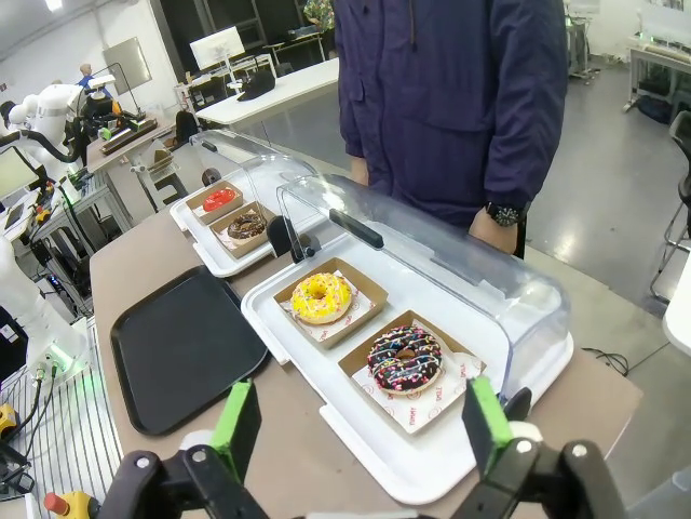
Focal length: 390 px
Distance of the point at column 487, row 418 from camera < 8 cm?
Nope.
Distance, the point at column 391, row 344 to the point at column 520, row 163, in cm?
30.2 cm.
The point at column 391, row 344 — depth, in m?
0.478 m.
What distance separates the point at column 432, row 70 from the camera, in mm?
517 mm.
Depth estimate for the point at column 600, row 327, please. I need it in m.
1.195 m.
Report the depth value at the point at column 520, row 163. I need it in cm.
48.7 cm.
